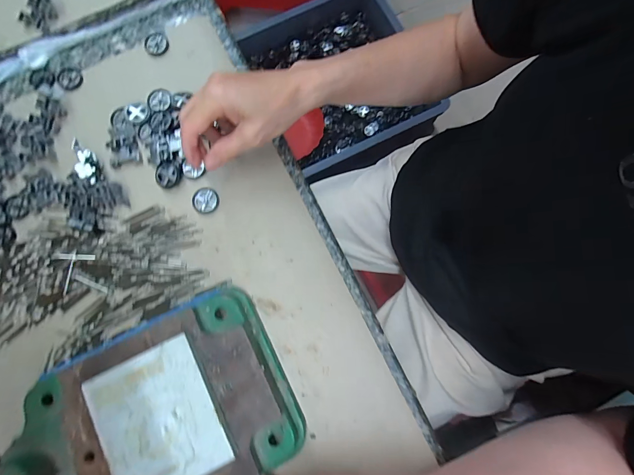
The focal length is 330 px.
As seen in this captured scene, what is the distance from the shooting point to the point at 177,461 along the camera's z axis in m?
0.259

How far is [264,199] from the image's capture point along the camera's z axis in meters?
0.349

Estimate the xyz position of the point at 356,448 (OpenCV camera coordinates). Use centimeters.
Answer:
(3.7, 19.8, 30.7)

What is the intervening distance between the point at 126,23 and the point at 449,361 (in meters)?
0.592

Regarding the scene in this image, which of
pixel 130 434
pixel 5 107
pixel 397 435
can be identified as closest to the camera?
pixel 130 434

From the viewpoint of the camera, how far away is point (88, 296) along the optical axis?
0.333 m

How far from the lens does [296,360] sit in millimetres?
322

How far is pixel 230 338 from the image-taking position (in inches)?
11.35

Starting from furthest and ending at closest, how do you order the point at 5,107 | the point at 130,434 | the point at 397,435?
the point at 5,107
the point at 397,435
the point at 130,434

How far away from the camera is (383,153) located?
2.454 feet

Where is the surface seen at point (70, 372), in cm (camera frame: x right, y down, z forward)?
(-21.7, 11.9, 28.8)

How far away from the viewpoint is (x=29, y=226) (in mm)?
348

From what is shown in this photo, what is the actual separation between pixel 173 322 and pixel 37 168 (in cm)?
23.8

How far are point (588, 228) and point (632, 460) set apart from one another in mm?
182

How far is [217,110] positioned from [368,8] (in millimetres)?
798

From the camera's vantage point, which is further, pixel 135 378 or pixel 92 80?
pixel 92 80

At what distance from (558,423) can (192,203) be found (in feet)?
1.333

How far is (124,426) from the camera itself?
0.869ft

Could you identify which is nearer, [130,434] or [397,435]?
[130,434]

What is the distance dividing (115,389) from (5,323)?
0.166 meters

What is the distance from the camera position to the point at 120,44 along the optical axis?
38.9 cm

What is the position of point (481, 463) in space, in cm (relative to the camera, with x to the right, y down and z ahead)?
(13.5, 18.6, 26.9)

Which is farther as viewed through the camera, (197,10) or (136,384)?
(197,10)
